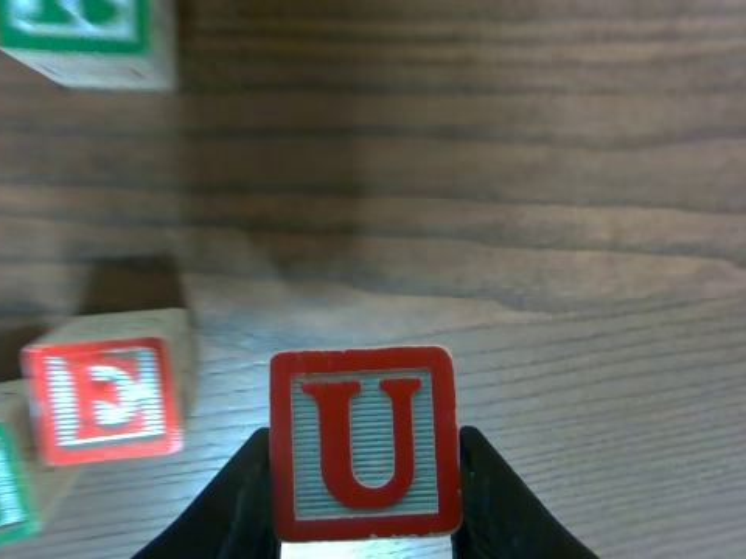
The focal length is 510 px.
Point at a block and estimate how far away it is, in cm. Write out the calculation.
Location: (364, 444)
Opposite edges: (271, 447), (458, 440)
Span in the image = √((458 - 271)² + (447 - 440)²) = 187 px
Physical span ≈ 2.9 cm
Depth = focal length × physical span / span in the image = 510 × 2.9 / 187 = 7.9 cm
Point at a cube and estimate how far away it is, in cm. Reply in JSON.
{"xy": [109, 364], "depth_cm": 11.3}
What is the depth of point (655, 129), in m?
0.159
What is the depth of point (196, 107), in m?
0.136
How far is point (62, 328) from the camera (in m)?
0.128
